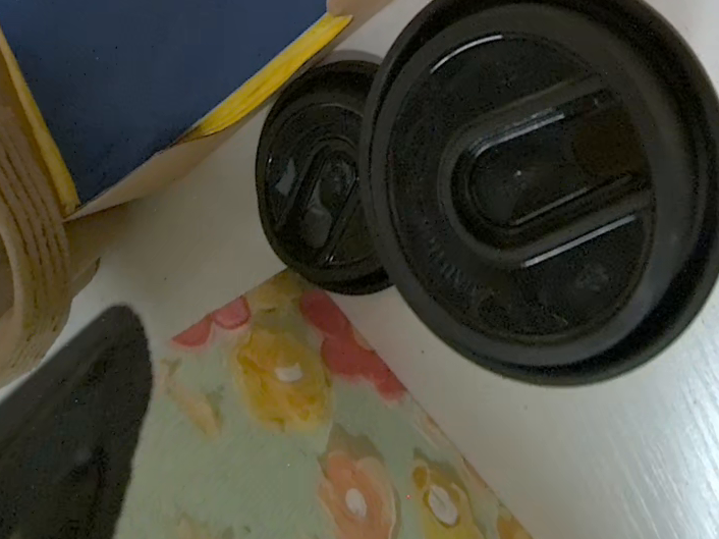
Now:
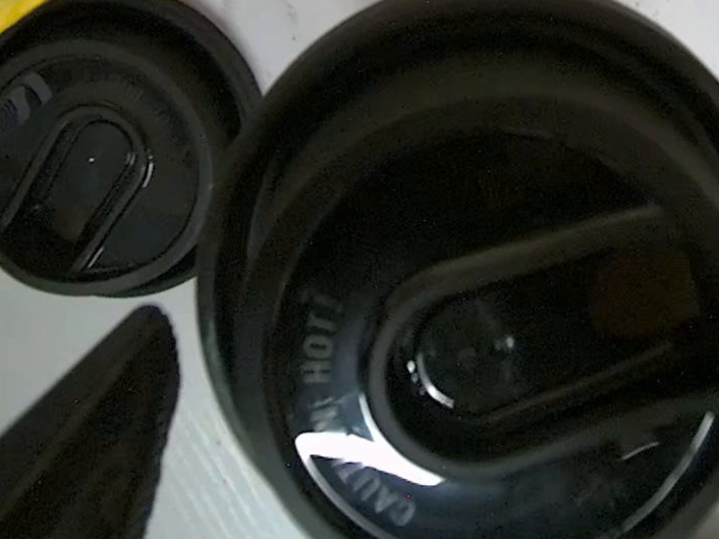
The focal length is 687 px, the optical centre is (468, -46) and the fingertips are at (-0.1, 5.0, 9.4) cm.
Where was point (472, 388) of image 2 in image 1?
[504, 205]
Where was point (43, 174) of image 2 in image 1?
[302, 192]
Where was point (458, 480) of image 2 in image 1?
[501, 265]
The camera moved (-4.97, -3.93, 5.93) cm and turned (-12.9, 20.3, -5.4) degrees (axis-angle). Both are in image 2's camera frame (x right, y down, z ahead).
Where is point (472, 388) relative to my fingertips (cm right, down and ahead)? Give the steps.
Same point in image 1: (504, 205)
Lens distortion: small
Without the rotation = (504, 205) rotated by (12.9, -20.3, 5.4) degrees = (241, 38)
Shift in y = 38 - 388 = -350 px
Pixels from centre = 38 - (-46) = 84 px
Depth = (focal length * move down - pixels from centre * move ahead) / shift = (687 * (-3.93) - 84 * 5.93) / (-350) = (-2699.91 - 498.12) / (-350) = -3198.03 / (-350) = 9.1 cm
Right of the camera ~ 0.0 cm
Down from the camera ~ 5.4 cm
From the fingertips = (right, down, depth) - fingertips = (0.0, 5.4, 9.1) - (-0.1, 5.0, 9.4) = (0.1, 0.4, -0.3) cm
Would the fingertips close on that exact spot? yes
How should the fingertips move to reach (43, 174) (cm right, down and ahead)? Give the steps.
Same point in image 1: (302, 192)
Lens distortion: small
Without the rotation = (302, 192) rotated by (12.9, -20.3, 5.4) degrees = (6, 22)
Shift in y = 22 - 174 = -152 px
Pixels from centre = 22 - (-46) = 68 px
Depth = (focal length * move down - pixels from centre * move ahead) / shift = (687 * (-3.93) - 68 * 5.93) / (-152) = (-2699.91 - 403.24) / (-152) = -3103.15 / (-152) = 20.4 cm
Right of the camera ~ -12.7 cm
Down from the camera ~ 6.2 cm
From the fingertips = (right, down, depth) - fingertips = (-12.7, 6.2, 20.4) - (-0.1, 5.0, 9.4) = (-12.6, 1.2, 11.0) cm
Would the fingertips close on that exact spot? no
